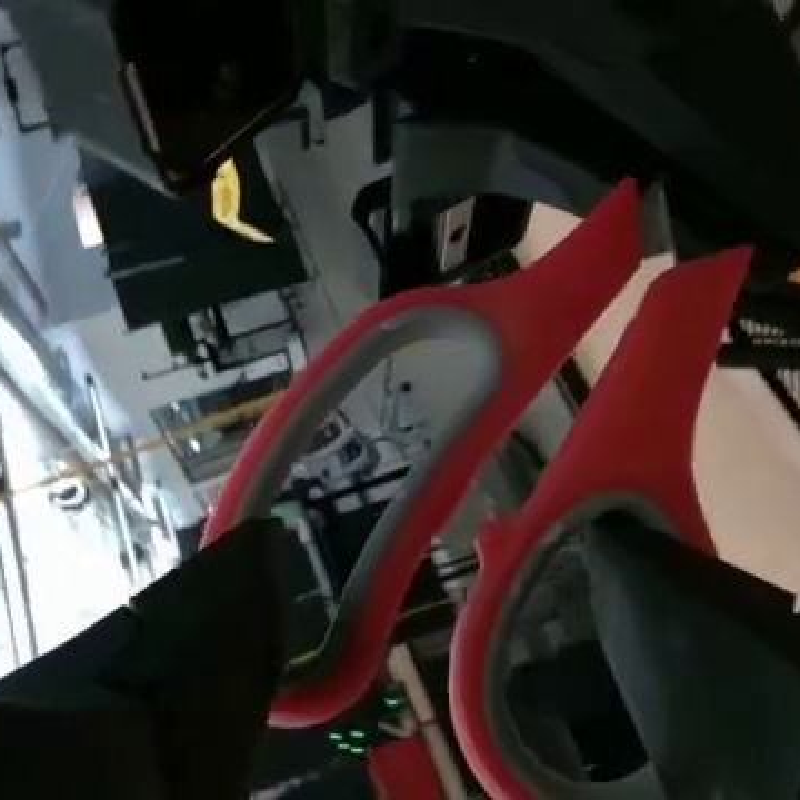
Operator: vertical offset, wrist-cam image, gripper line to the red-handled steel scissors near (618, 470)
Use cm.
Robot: up 1.0
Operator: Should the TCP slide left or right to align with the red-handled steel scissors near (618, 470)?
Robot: right
